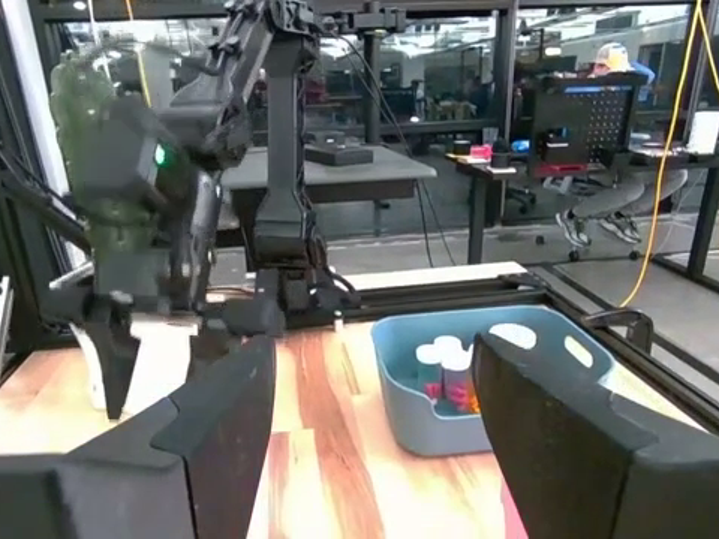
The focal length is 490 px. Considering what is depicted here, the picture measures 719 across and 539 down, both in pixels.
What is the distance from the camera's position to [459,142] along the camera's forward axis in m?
3.141

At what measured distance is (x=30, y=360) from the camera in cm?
60.6

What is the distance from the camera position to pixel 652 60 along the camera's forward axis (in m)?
3.180

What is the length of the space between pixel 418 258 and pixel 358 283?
2.600 meters

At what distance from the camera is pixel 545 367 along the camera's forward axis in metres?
0.086

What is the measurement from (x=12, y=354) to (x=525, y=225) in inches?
141.53

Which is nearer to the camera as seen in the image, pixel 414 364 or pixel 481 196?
pixel 414 364

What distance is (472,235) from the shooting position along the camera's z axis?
293.5cm

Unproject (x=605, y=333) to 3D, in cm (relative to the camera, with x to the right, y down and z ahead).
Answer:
(31.1, 8.1, 62.6)

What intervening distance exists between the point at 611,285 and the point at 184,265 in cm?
308.0

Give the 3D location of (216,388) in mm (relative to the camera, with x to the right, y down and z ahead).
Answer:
(-23, 19, 76)

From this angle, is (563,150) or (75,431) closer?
(75,431)

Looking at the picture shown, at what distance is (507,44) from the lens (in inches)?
131.86

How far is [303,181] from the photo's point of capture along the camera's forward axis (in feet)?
2.122

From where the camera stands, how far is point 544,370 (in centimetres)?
8.5

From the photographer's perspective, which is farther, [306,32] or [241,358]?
[306,32]

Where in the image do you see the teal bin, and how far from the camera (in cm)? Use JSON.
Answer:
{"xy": [442, 431], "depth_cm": 41.6}

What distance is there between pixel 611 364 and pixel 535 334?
0.365ft
